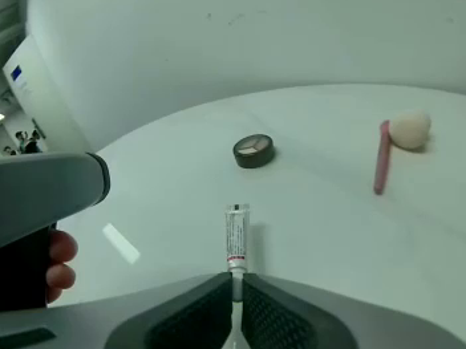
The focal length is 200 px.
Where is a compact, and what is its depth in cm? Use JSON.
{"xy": [252, 151], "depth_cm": 22.7}
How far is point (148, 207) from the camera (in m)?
0.233
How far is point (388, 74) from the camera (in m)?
0.308
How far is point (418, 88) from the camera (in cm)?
28.1
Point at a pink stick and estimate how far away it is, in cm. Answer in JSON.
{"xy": [384, 158], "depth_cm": 18.0}
